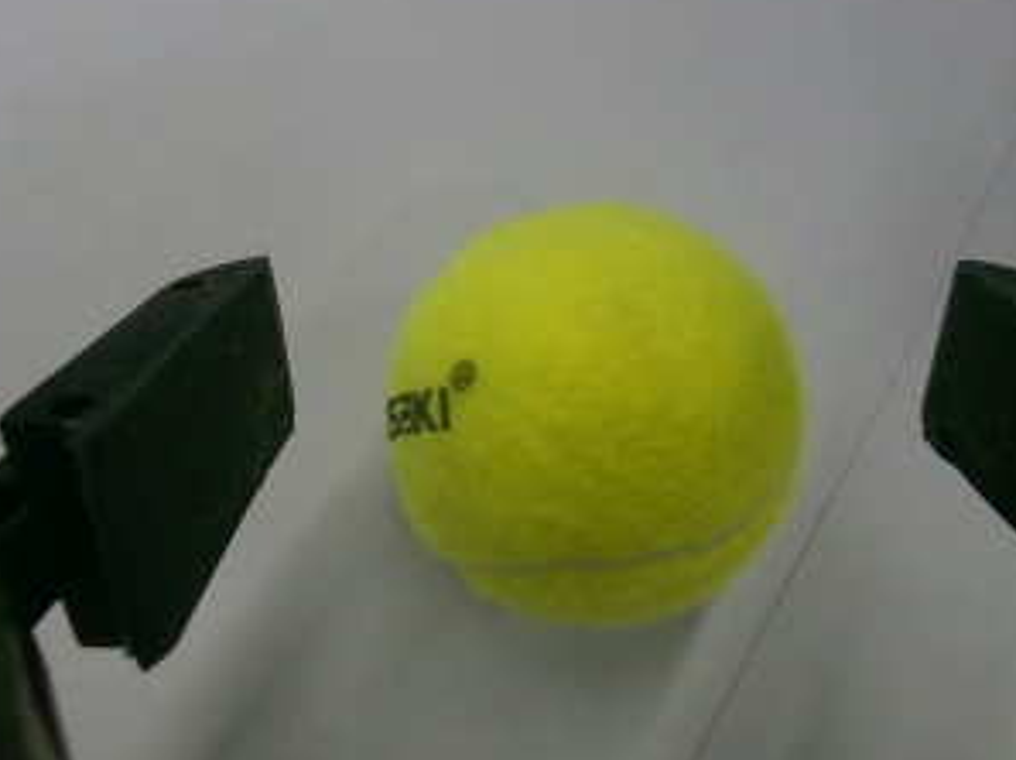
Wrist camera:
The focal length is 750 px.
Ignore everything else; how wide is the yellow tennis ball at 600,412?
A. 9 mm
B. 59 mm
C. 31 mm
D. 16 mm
B
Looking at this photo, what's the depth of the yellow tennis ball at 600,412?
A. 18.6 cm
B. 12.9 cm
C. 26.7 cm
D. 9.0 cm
D
